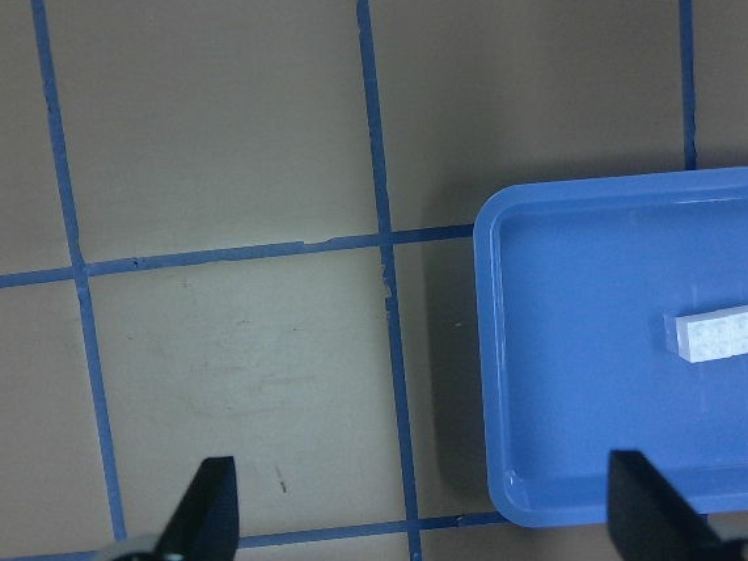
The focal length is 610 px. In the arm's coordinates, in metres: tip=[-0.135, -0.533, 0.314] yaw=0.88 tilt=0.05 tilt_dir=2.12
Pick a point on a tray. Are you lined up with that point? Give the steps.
Tray: pixel (590, 265)
Spot straight below the gripper: (383, 294)
Gap right in the picture ≈ 0.162 m
Gap up in the picture ≈ 0.020 m
Picture right, in the arm's axes = (cos(yaw), sin(yaw)) = (cos(0.88), sin(0.88)) = (0.637, 0.771)
Picture up, in the arm's axes = (-sin(yaw), cos(yaw)) = (-0.771, 0.637)
Move = gap right × picture right + gap up × picture up = 0.162 × (0.637, 0.771) + 0.020 × (-0.771, 0.637) = (0.088, 0.138) m
Target = tip + move = (-0.135, -0.533) + (0.088, 0.138) = (-0.047, -0.395) m
Length of the move = √(0.088² + 0.138²) = 0.164 m
Lined up (within 0.02 m)? 0.164 ≥ 0.02, so no
